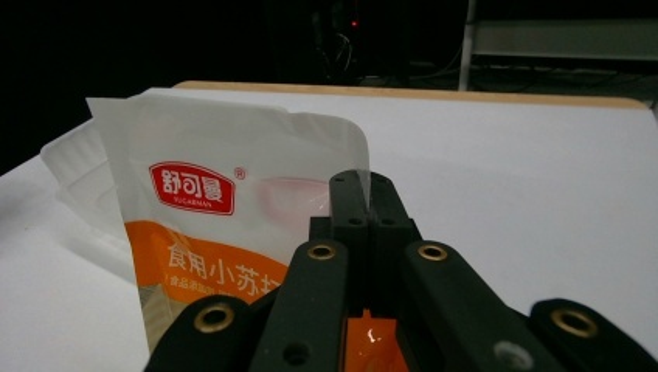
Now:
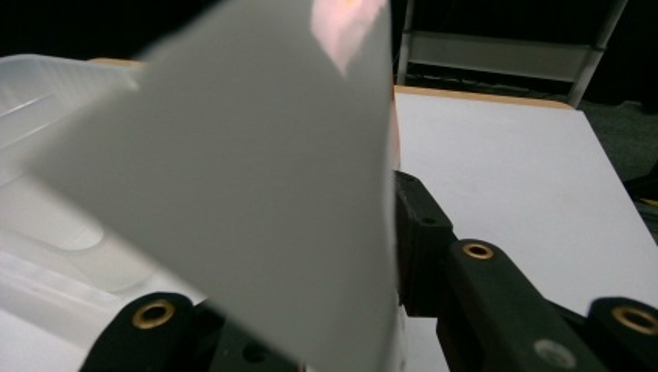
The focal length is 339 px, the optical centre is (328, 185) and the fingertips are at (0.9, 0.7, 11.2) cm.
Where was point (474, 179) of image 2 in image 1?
[518, 186]
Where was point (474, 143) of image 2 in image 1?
[523, 149]
